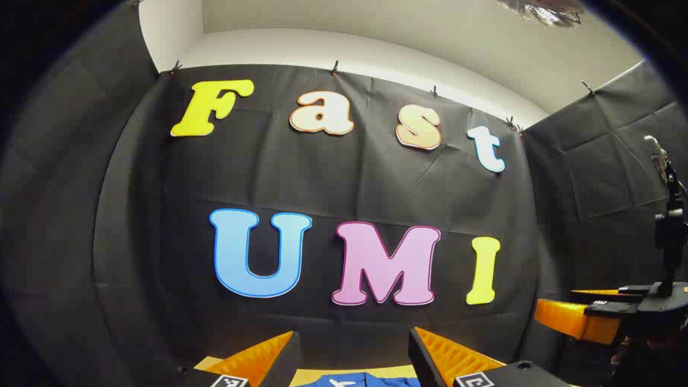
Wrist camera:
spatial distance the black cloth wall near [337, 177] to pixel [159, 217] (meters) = 0.65
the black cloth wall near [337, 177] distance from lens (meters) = 0.77
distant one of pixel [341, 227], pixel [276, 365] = pixel [341, 227]
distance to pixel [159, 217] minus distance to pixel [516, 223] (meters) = -0.16
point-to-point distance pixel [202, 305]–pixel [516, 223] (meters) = 1.26
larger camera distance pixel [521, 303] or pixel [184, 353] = pixel [521, 303]
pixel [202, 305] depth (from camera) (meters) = 0.61
